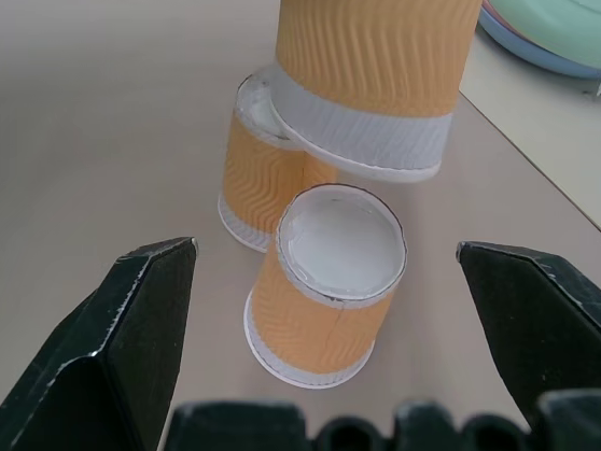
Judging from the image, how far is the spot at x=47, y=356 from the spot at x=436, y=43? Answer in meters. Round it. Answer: 0.11 meters
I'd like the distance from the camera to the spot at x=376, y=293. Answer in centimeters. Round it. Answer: 14 centimeters
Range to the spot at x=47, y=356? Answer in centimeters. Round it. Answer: 6 centimeters
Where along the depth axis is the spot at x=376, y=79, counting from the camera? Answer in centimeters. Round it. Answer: 12 centimeters
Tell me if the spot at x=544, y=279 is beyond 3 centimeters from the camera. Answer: Yes
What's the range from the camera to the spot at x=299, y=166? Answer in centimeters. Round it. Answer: 18 centimeters
